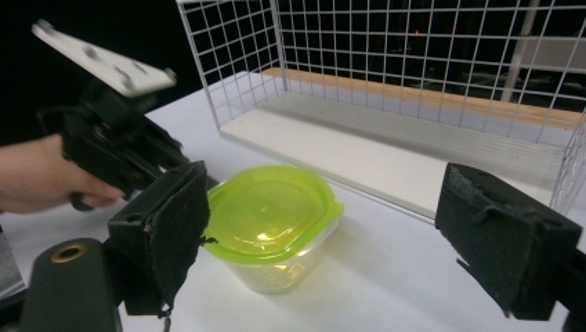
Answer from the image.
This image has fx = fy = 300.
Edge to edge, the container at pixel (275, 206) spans 103 mm.
